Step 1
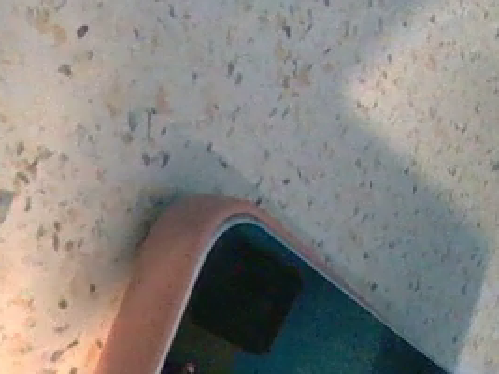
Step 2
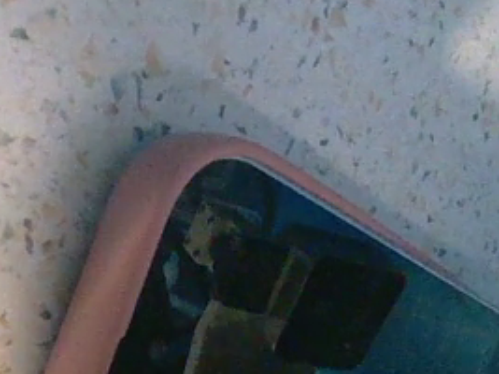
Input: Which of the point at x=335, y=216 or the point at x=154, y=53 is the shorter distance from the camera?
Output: Measured from the camera, the closer of the point at x=335, y=216 and the point at x=154, y=53 is the point at x=154, y=53.
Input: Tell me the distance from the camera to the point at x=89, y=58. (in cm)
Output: Seen from the camera, the point at x=89, y=58 lies at a depth of 9.0 cm.
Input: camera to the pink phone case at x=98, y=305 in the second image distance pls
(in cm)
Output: The distance from the camera to the pink phone case at x=98, y=305 in the second image is 8.7 cm.
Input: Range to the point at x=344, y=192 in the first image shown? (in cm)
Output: Seen from the camera, the point at x=344, y=192 in the first image shown lies at a depth of 17.8 cm.
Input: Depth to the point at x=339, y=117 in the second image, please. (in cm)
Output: Seen from the camera, the point at x=339, y=117 in the second image lies at a depth of 13.6 cm.
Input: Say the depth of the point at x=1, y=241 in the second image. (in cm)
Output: The distance between the lens and the point at x=1, y=241 in the second image is 8.3 cm.
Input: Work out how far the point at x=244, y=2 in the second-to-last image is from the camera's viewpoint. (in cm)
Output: Seen from the camera, the point at x=244, y=2 in the second-to-last image lies at a depth of 13.5 cm.
